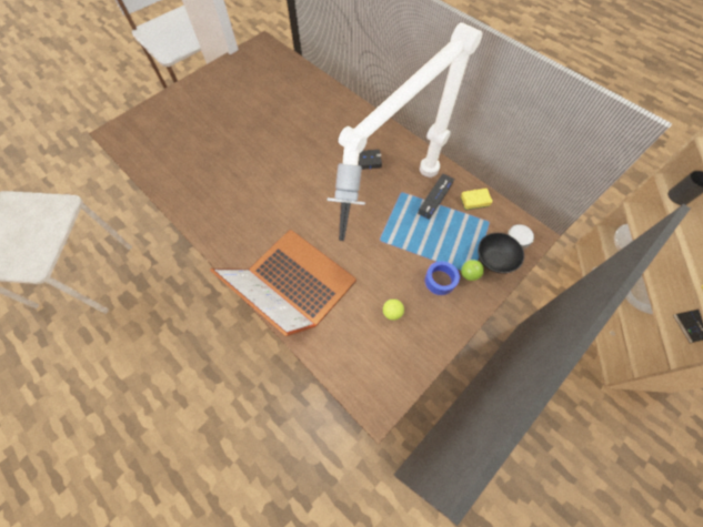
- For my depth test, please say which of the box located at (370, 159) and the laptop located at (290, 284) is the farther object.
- the box
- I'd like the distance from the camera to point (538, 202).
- 1.59 metres
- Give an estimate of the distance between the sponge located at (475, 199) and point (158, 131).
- 1.30 metres
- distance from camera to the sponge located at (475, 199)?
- 1.36 metres
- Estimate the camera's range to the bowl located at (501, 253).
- 1.30 metres
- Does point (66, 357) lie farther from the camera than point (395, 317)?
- yes
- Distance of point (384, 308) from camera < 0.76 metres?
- no
